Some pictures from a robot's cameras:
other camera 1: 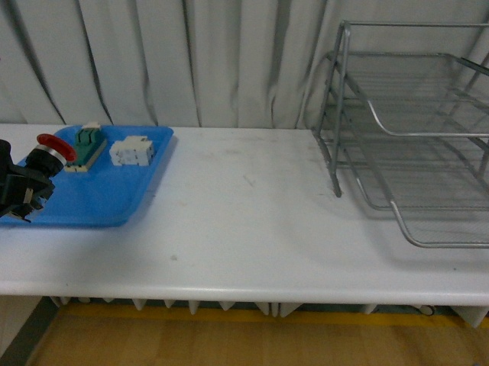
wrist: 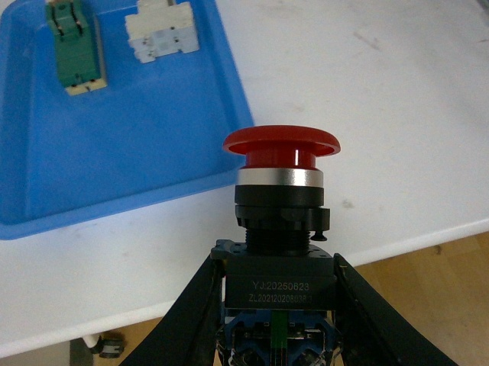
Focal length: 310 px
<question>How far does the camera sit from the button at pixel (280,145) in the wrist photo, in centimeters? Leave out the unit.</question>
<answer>8.6</answer>
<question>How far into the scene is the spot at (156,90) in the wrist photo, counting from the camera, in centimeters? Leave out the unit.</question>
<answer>34.6</answer>
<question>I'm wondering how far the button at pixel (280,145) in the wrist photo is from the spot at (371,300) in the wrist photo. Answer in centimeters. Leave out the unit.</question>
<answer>4.7</answer>
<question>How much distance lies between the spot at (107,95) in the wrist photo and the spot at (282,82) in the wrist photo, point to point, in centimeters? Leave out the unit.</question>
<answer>20.1</answer>
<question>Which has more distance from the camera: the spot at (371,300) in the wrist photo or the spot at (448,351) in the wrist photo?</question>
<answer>spot at (448,351) in the wrist photo</answer>
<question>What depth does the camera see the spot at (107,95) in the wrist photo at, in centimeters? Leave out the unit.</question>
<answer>34.7</answer>
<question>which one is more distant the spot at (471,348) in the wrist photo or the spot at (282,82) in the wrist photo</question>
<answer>spot at (471,348) in the wrist photo</answer>
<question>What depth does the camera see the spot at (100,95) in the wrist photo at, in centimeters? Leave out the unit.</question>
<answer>34.7</answer>
